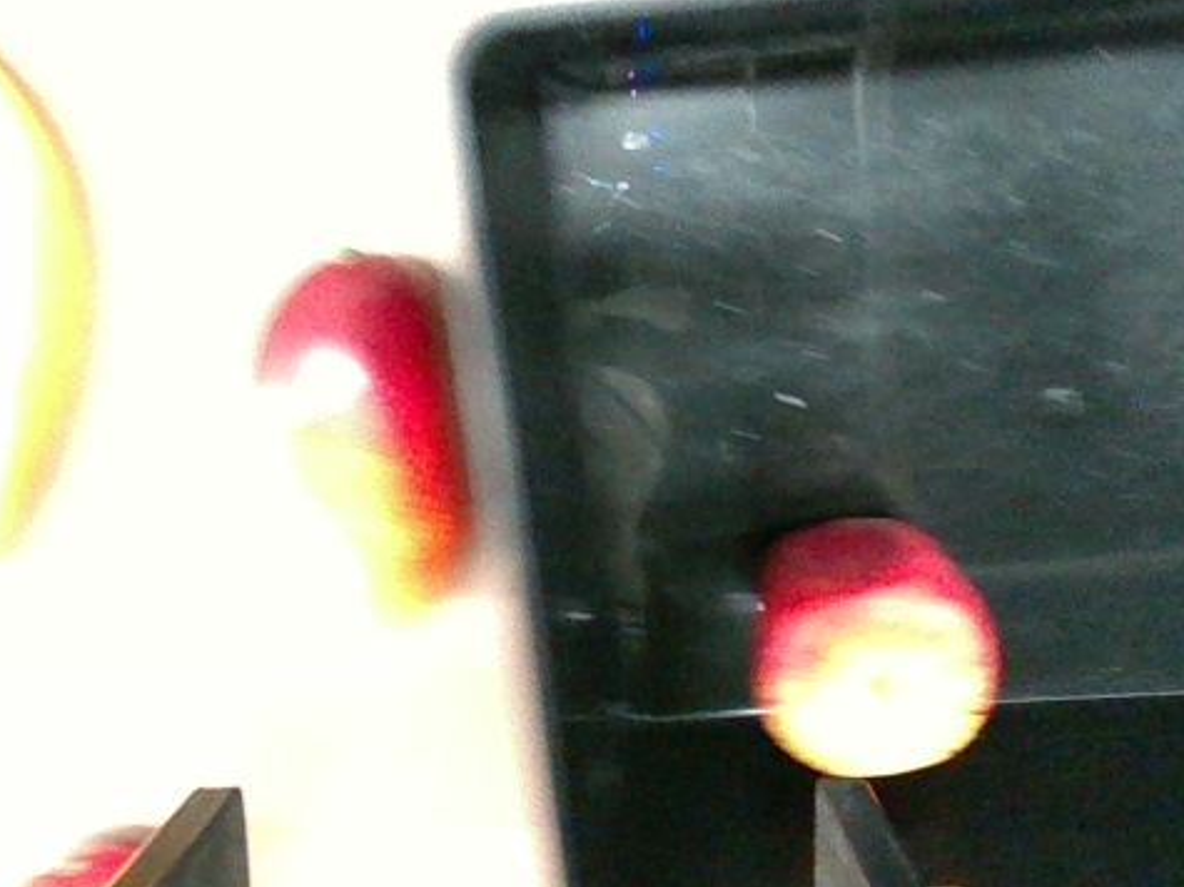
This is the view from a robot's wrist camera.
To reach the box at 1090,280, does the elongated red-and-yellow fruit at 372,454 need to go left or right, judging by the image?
right

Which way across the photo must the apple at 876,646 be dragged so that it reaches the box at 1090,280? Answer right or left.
right

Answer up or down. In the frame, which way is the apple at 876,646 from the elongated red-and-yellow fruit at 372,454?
down

